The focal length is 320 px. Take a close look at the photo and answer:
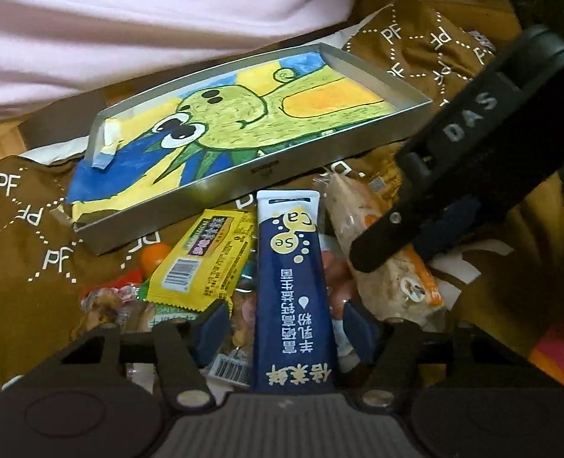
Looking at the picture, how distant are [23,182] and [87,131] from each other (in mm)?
161

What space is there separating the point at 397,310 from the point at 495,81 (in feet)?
0.352

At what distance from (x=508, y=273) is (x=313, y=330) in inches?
4.57

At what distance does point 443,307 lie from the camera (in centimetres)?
14.4

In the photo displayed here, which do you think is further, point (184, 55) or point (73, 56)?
point (184, 55)

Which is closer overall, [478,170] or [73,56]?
[478,170]

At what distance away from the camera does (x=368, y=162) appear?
0.922 feet

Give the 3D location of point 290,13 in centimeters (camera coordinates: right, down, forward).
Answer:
(1.4, -36.0, 43.9)

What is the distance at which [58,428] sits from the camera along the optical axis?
0.040 meters

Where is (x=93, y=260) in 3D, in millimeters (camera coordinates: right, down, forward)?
(-166, 27, 242)

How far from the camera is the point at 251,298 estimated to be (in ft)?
0.575

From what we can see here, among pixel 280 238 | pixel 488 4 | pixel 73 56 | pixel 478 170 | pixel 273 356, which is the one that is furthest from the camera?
pixel 488 4

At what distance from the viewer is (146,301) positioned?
0.554 feet

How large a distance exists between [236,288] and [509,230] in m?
0.179

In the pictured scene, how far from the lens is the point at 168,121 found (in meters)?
0.373

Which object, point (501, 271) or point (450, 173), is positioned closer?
point (450, 173)

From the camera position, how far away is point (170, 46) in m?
0.371

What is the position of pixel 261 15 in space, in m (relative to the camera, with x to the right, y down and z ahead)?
(-0.033, -0.337, 0.417)

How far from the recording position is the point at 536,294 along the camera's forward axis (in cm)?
13.3

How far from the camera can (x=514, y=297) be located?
0.443ft

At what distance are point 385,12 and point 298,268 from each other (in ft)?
1.442

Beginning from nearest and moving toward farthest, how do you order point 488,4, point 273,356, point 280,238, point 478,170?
point 478,170 < point 273,356 < point 280,238 < point 488,4

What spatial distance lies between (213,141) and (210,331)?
0.848 feet
